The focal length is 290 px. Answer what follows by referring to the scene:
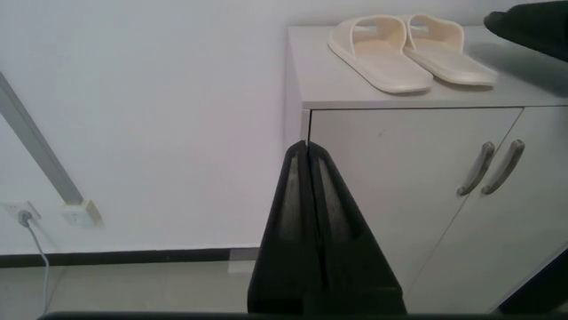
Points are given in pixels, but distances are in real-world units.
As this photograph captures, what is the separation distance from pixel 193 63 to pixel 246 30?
0.114m

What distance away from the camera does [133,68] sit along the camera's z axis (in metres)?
0.523

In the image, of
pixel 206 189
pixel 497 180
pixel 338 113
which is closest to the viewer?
pixel 338 113

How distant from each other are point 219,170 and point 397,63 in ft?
1.520

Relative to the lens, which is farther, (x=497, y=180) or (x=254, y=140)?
(x=254, y=140)

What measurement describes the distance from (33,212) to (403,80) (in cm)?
89.4

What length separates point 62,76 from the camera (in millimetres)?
524

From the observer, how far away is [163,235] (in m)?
0.814

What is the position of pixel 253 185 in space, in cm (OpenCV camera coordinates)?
(-6.7, 5.2, 71.0)

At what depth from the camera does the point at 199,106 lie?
0.576 metres

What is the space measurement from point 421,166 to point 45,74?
2.100 feet

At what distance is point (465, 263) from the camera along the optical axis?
1.707 ft

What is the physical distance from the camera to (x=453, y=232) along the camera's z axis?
0.452m

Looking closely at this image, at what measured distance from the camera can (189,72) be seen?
534mm

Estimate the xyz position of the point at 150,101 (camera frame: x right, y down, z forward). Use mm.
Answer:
(-254, -121, 565)

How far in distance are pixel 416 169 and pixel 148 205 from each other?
64.0 cm

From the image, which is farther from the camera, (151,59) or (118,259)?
(118,259)

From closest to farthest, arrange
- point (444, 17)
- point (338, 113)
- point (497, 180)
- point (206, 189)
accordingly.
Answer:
point (338, 113) → point (497, 180) → point (444, 17) → point (206, 189)

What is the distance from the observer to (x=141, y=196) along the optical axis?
71.8cm

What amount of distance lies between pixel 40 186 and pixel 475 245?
0.919 m

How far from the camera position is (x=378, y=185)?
36.6cm

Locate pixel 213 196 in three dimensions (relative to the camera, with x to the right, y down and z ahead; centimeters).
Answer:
(-16.9, 8.0, 72.9)
